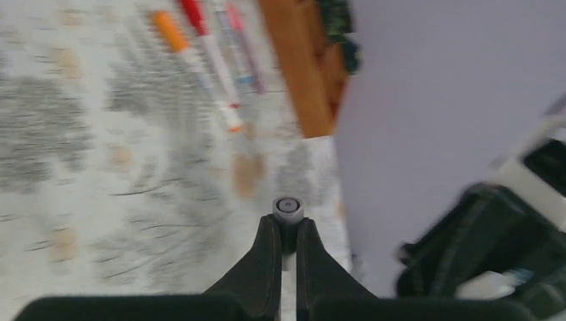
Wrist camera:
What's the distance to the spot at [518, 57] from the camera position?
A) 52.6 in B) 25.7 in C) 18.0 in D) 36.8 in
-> B)
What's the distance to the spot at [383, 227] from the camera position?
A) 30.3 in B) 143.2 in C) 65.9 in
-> A)
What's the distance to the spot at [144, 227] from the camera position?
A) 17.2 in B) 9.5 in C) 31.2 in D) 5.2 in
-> B)
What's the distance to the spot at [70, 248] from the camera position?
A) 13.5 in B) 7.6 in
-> B)
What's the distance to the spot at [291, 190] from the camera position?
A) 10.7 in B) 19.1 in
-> B)
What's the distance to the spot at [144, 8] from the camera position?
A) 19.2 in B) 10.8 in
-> B)
